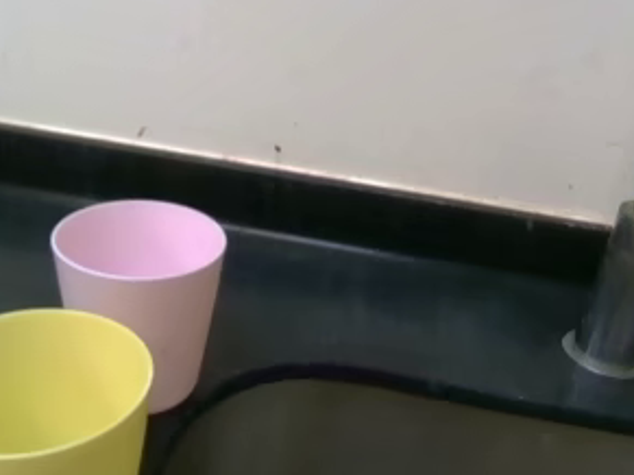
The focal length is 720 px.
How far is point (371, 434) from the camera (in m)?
0.38
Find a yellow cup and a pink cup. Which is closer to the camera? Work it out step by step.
Yellow cup: pixel (27, 386), depth ≈ 26.5 cm
Pink cup: pixel (138, 247), depth ≈ 35.0 cm
Compare the depths: 26.5 < 35.0
Answer: yellow cup
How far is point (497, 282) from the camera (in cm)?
48.2
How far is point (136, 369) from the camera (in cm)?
25.0
